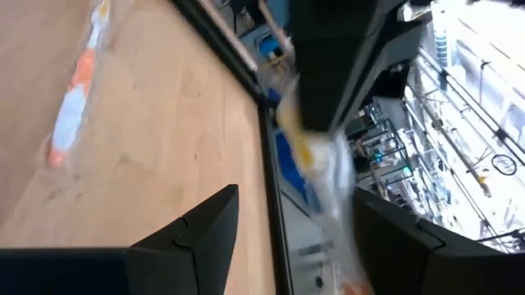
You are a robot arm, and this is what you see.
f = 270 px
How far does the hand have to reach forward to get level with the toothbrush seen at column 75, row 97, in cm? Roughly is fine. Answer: 11
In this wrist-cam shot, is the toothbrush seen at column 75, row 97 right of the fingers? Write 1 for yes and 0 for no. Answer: 0
